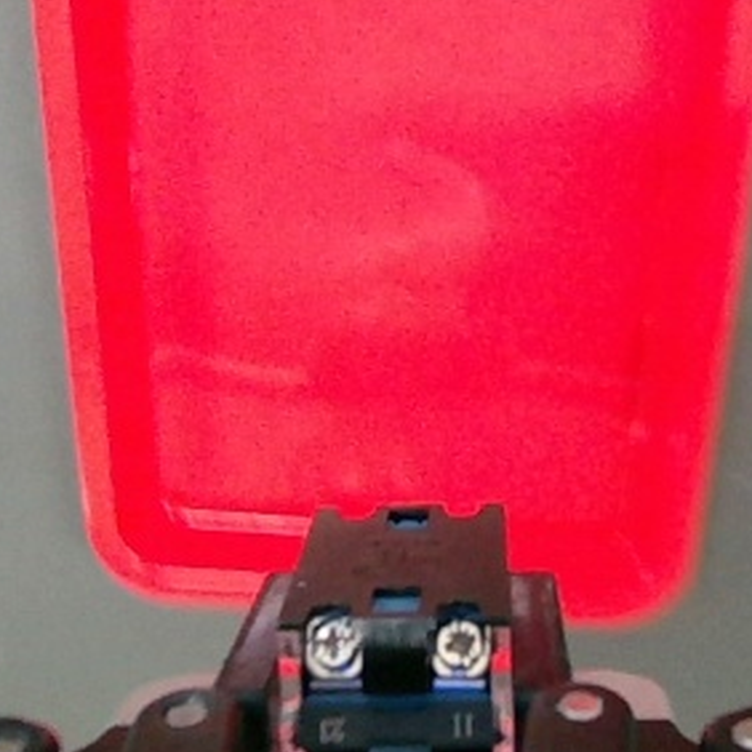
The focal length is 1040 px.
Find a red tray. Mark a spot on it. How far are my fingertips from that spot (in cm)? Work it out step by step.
Where the fingertips would meet: at (412, 676), depth ≈ 16.4 cm
Red tray: at (417, 169), depth ≈ 41.4 cm
Forward = object depth − fingertip depth = 41.4 − 16.4 = 25.0 cm
Right of the fingertips ≈ -1.4 cm
Down from the fingertips ≈ -10.9 cm
Distance = √(forward² + right² + down²) = √(25.0² + (-1.4)² + (-10.9)²) = 27.3 cm
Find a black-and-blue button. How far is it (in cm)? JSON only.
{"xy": [396, 638], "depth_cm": 12.0}
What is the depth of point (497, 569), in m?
0.135
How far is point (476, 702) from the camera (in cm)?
11.9
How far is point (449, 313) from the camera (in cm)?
43.6
